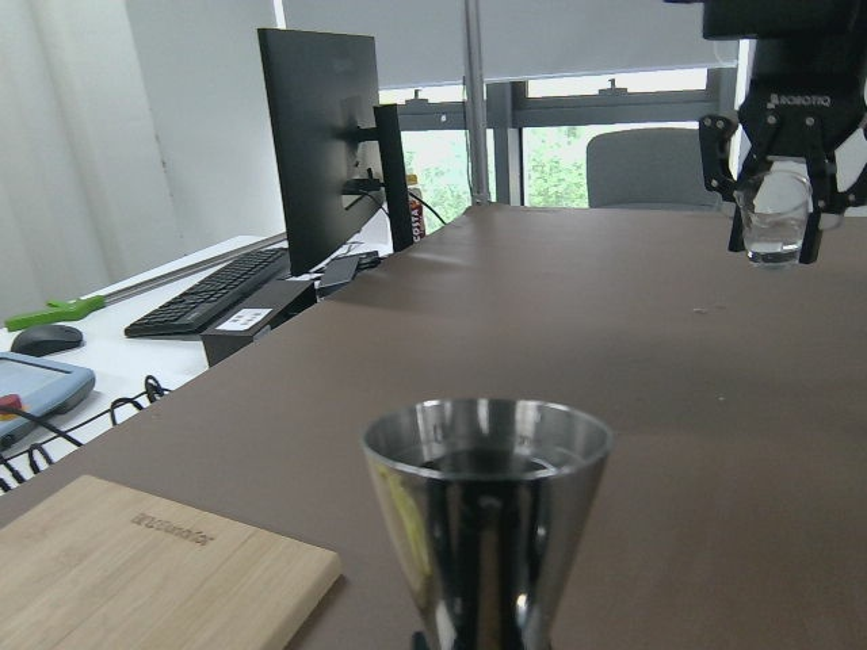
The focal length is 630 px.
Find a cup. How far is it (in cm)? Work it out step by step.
Location: (772, 199)
Opposite edges: (772, 171), (772, 264)
Size in pixels = 264 - 171 = 93 px
Physical size: about 6.9 cm
Depth = focal length * physical size / size in pixels = 630 * 6.9 / 93 = 46.7 cm
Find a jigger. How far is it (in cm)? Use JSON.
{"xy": [485, 484], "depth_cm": 10.5}
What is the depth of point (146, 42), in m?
2.031
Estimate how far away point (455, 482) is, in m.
0.104
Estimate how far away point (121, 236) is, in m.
2.311
